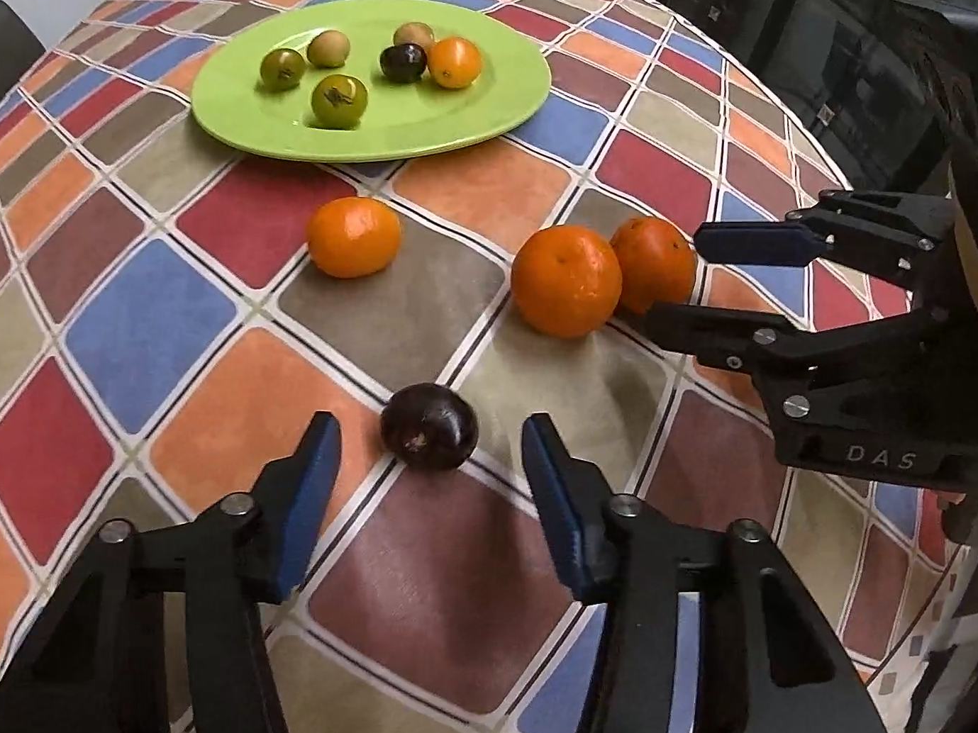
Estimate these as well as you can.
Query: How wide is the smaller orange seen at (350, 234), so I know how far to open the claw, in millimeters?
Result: About 34 mm
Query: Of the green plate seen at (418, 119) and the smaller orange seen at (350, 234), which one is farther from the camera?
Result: The green plate
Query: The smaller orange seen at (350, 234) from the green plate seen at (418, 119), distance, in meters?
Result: About 0.104 m
